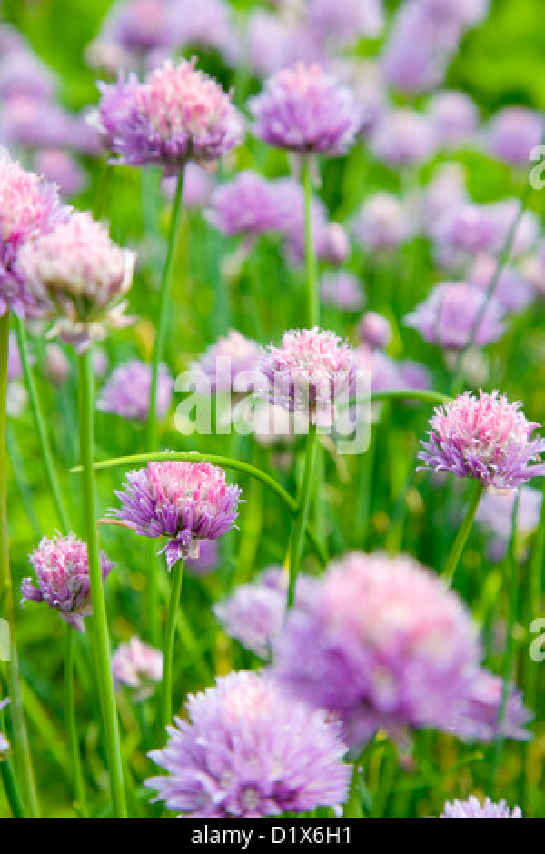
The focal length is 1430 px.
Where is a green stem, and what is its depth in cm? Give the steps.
Location: (97, 585)
Endpoints: (82, 357), (118, 814)
Size in pixels = sqrt((118 - 82)**2 + (814 - 357)**2) = 458 px
Actual size ~ 12.0 cm
Distance from the camera = focal length * actual size / size in pixels = 1430 * 12.0 / 458 = 37.5 cm
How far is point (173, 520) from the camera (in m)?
0.38
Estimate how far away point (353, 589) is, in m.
0.28
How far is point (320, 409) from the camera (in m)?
0.39
